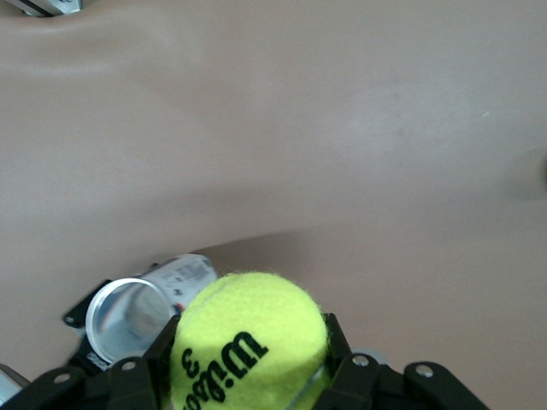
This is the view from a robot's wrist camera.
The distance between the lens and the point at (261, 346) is 4 inches.
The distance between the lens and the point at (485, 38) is 17 inches.
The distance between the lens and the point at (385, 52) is 17 inches.
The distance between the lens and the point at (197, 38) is 18 inches.
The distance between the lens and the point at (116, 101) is 18 inches.
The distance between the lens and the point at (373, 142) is 18 inches.
